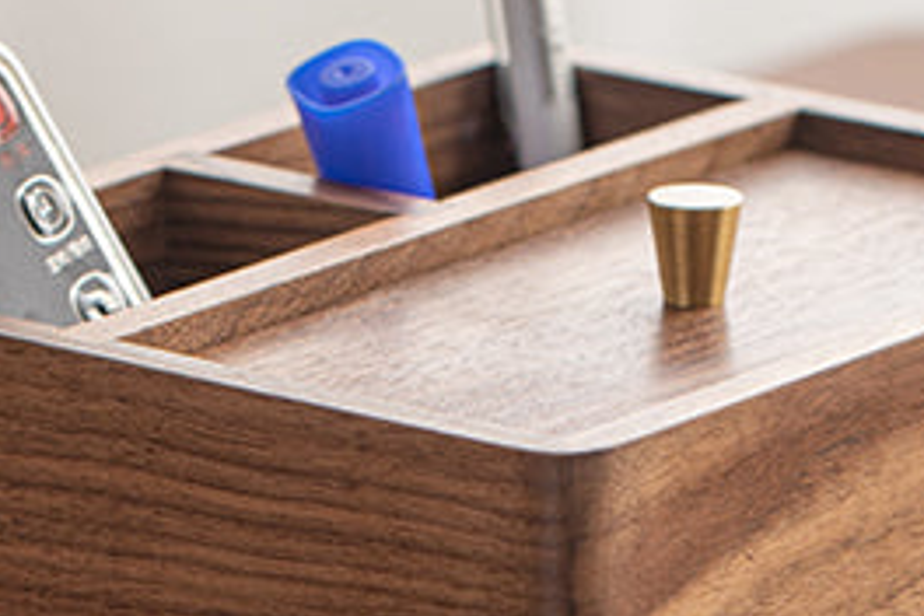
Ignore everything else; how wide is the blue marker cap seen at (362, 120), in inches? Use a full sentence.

The span of the blue marker cap seen at (362, 120) from edge to edge is 0.7 in.

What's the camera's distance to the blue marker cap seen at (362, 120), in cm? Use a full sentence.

The blue marker cap seen at (362, 120) has a depth from the camera of 102.3 cm.

